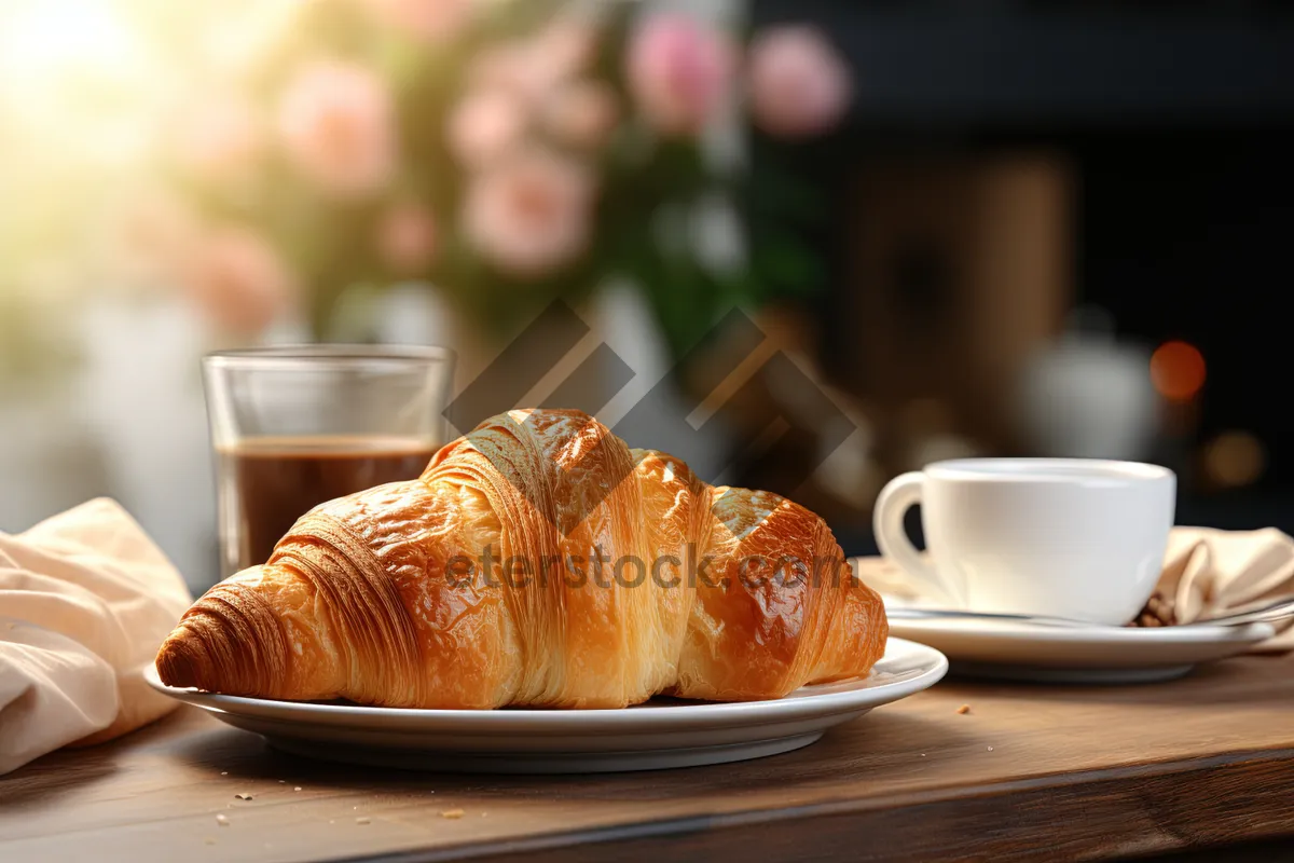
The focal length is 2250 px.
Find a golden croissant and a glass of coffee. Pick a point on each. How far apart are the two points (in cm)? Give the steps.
Golden croissant: at (535, 586), depth ≈ 58.9 cm
Glass of coffee: at (316, 432), depth ≈ 72.7 cm
Difference in the image plane ≈ 8.8 cm
Depth difference = 72.7 - 58.9 = 13.8 cm
Straight-line distance = √(difference in the image plane² + depth difference²) = √(8.8² + 13.8²) = 16.4 cm
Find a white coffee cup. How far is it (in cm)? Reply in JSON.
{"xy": [1033, 533], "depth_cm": 71.6}
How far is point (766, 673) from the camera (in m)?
0.594
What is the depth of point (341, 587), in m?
0.584
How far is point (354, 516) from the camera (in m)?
0.600
